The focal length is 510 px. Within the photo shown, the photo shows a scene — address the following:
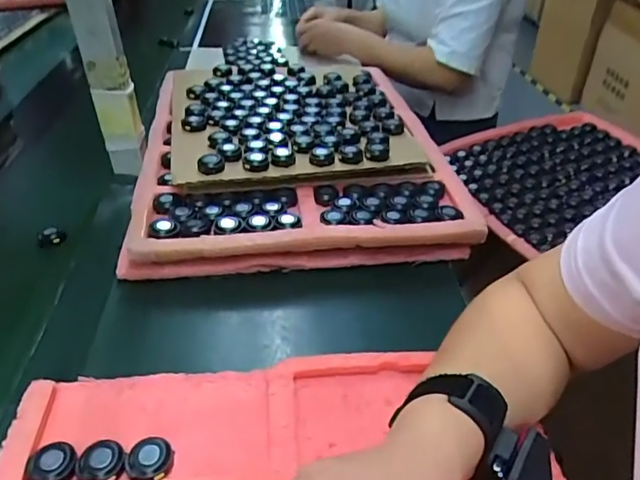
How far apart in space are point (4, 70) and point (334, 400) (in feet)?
4.889

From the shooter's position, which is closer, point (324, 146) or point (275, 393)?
point (275, 393)

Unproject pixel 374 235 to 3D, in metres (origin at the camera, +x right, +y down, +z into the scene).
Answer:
(0.057, -0.004, 0.531)

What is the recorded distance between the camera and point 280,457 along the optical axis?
34.9 centimetres

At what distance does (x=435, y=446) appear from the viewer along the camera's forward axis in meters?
0.258

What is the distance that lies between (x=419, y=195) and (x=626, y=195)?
28.0 centimetres

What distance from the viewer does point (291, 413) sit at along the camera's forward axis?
1.236 feet

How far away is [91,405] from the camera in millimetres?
384

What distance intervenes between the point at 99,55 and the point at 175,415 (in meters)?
0.433

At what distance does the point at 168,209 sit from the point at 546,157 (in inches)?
28.00

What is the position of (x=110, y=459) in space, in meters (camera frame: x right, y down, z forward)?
(-0.143, 0.149, 0.344)

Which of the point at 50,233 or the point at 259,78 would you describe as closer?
the point at 50,233

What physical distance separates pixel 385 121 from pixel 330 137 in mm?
99

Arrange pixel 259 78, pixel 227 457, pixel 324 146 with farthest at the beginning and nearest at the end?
pixel 259 78 > pixel 324 146 > pixel 227 457

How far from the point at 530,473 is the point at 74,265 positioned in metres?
0.471

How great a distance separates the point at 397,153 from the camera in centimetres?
60.9

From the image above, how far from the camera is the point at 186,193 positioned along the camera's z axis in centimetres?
57.2

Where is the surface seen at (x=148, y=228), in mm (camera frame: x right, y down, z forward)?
(-176, -12, 519)

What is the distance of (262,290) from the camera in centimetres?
54.3

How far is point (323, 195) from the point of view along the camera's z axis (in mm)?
585

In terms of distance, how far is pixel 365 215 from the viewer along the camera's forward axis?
551 mm

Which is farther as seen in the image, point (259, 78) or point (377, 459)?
point (259, 78)

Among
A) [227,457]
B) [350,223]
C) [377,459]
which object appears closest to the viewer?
[377,459]
